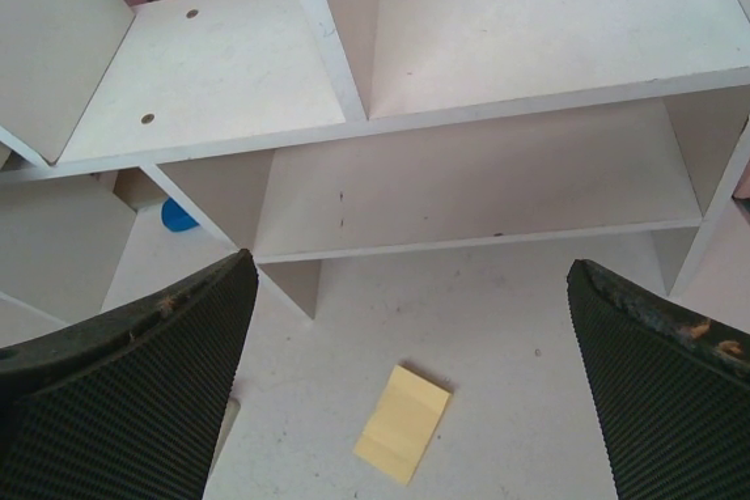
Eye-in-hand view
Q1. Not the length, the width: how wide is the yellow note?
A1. Approx. 0.049 m

